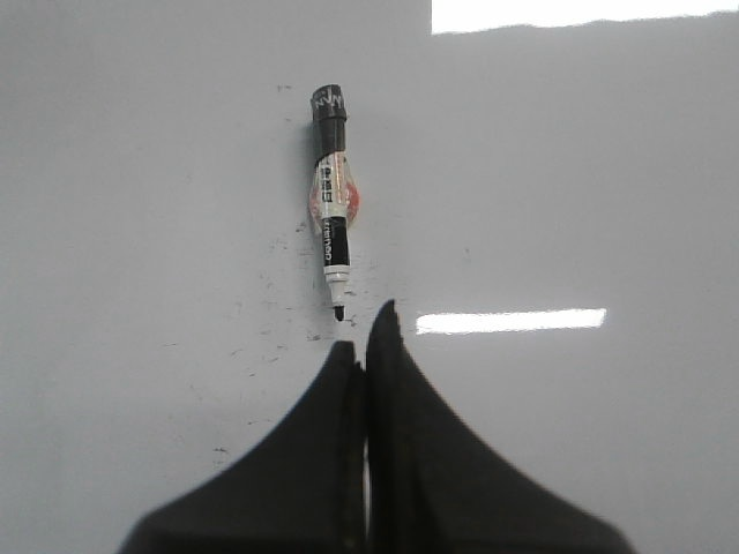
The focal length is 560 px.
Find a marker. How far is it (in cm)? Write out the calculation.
Location: (335, 199)
Edge pixels: (334, 84), (334, 312)
Apparent size = 312 - 84 = 228 px
Physical size ≈ 13.3 cm
Distance from the camera = focal length · physical size / apparent size = 560 · 13.3 / 228 = 32.7 cm
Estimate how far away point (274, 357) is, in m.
0.331
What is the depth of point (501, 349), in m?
0.331
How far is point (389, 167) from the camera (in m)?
0.353
